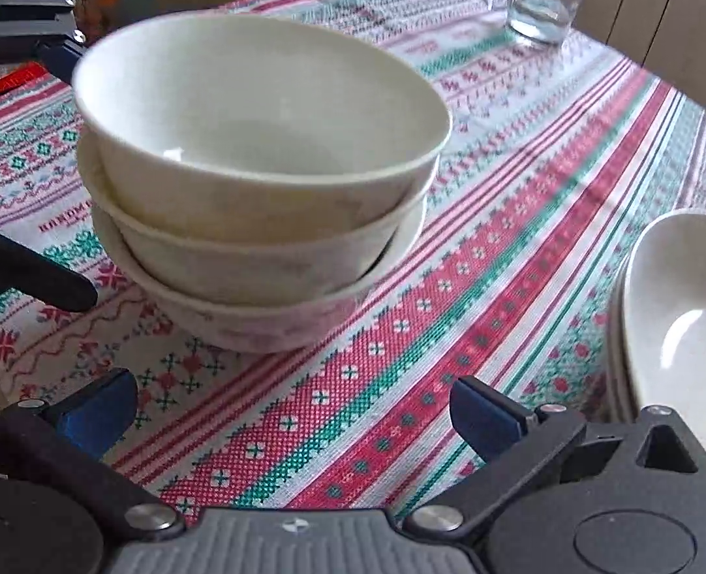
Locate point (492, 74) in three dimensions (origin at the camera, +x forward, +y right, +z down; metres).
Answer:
(0.342, 0.112, -0.162)

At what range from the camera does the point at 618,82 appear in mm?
380

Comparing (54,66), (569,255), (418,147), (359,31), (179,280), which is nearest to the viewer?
(179,280)

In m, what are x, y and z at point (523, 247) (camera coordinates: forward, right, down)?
(0.229, 0.084, -0.019)

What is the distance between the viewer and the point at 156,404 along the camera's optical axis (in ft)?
0.52

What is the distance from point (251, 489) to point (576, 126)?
31.3 centimetres

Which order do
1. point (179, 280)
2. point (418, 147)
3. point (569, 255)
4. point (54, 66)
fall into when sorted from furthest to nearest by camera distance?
point (569, 255) > point (54, 66) > point (418, 147) > point (179, 280)

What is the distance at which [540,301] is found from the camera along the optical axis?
21.0 centimetres

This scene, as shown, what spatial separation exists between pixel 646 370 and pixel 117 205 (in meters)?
0.21

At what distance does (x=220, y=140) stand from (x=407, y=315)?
3.93 inches

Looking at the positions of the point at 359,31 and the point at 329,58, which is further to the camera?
the point at 359,31

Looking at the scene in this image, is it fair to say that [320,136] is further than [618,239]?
No

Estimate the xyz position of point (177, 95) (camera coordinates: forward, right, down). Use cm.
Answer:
(15.4, -6.1, -6.7)

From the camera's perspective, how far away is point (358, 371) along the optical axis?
0.18 meters

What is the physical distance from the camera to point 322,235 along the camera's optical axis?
10.9 cm

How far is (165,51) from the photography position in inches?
5.69

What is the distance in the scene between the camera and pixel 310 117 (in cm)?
17.4

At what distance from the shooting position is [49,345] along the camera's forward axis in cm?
16.3

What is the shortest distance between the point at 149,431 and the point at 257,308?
66 mm

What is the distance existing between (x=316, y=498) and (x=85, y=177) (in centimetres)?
11.8

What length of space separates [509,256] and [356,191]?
0.466 ft

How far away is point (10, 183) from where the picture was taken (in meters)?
0.21

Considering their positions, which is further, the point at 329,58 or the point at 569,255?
the point at 569,255
